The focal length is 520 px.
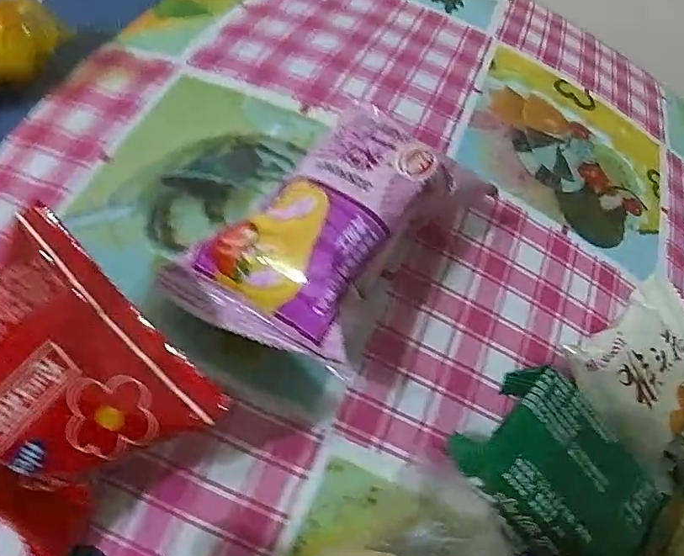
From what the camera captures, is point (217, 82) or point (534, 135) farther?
point (534, 135)

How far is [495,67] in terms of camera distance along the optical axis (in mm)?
264

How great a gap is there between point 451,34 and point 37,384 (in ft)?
0.890

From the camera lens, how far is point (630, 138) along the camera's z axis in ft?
0.875

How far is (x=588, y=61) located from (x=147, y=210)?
0.939 feet

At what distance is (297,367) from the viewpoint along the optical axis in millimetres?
161

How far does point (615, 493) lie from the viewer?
0.455ft

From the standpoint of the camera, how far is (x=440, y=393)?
16.8cm

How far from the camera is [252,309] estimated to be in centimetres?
14.3

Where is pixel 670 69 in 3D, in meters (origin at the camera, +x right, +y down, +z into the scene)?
(0.248, -0.178, 0.317)

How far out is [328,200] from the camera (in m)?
0.147

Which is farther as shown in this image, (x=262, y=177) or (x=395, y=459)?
(x=262, y=177)

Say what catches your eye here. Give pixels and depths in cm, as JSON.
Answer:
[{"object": "red packet", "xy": [59, 395], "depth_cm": 9.9}]

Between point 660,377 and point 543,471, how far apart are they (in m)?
0.078

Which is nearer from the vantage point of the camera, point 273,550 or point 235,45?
point 273,550

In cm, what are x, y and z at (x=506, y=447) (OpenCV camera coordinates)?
(4.8, 4.6, 13.7)

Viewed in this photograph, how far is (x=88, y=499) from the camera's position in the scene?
0.115m

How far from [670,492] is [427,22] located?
0.863 ft
